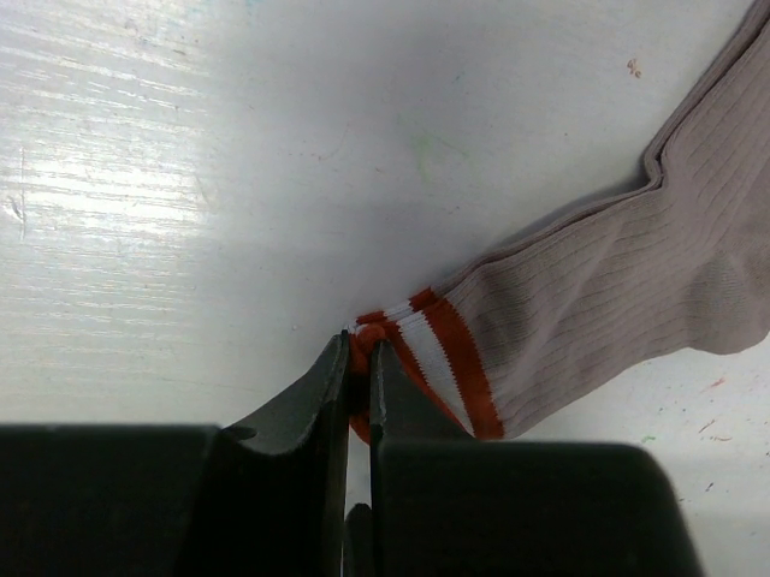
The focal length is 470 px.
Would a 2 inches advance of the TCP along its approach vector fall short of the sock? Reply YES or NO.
NO
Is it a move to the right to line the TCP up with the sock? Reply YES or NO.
YES
